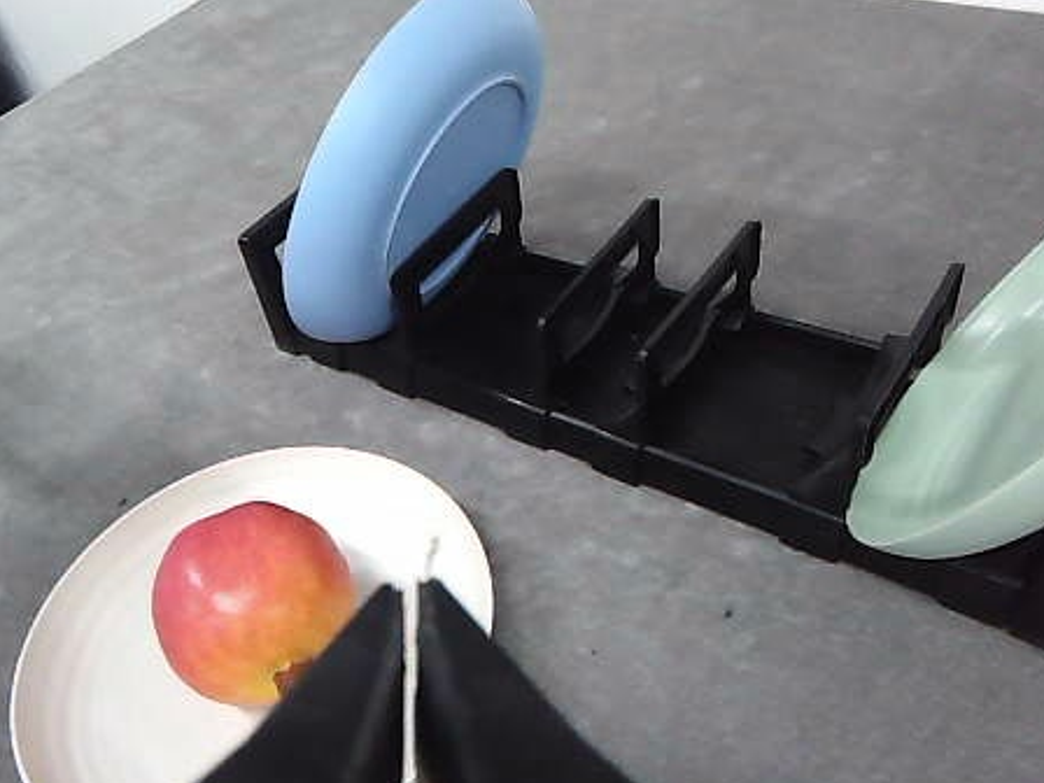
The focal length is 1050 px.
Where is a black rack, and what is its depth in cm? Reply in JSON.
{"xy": [737, 408], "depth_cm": 48.9}
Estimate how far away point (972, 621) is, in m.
0.40
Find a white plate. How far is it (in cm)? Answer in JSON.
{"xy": [115, 739], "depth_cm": 42.4}
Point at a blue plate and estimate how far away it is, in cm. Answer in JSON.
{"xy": [436, 113], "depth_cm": 45.5}
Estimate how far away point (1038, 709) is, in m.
0.37
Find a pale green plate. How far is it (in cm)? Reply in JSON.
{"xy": [1010, 432], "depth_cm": 41.6}
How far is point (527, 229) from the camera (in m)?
0.64
